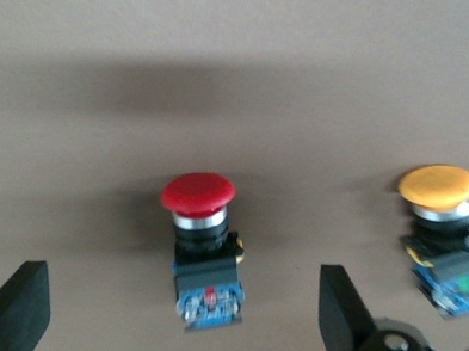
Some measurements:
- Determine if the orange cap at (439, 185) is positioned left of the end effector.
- no
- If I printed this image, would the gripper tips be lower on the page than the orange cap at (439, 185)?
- Yes.
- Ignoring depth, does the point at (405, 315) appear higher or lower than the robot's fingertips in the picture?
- In the picture, the point at (405, 315) appears lower than the robot's fingertips.
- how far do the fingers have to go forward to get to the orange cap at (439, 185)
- 3.4 inches or so.
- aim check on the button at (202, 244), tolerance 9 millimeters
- no
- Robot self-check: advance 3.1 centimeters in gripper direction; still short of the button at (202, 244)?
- yes
